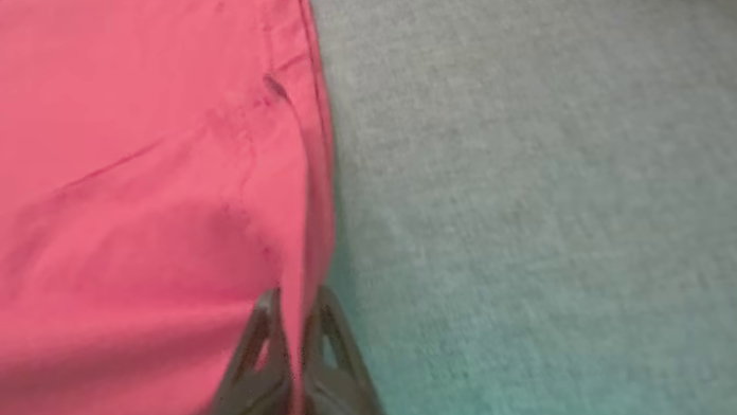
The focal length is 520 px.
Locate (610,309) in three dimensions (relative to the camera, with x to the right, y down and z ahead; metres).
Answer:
(0.054, 0.023, 0.125)

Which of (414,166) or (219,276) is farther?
(414,166)

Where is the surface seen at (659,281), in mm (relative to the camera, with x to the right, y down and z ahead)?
(65, 17, 127)

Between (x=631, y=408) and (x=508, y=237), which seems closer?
(x=631, y=408)

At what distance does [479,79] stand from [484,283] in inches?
2.54

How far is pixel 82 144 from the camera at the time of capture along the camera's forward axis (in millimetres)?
167

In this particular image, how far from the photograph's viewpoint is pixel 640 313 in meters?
0.123

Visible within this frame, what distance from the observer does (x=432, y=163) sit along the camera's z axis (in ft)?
0.491

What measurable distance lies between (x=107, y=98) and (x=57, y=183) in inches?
1.47

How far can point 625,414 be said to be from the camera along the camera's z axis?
0.372 feet

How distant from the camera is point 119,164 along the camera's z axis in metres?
0.153

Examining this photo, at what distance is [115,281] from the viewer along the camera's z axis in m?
0.127

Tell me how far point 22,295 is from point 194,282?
0.052 metres

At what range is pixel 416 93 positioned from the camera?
0.163 metres

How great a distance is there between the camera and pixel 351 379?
0.077 meters

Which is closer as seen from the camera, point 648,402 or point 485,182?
point 648,402

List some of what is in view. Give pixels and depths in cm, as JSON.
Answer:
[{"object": "red cloth", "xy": [33, 157], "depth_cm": 16.8}]

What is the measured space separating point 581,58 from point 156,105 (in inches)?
5.18
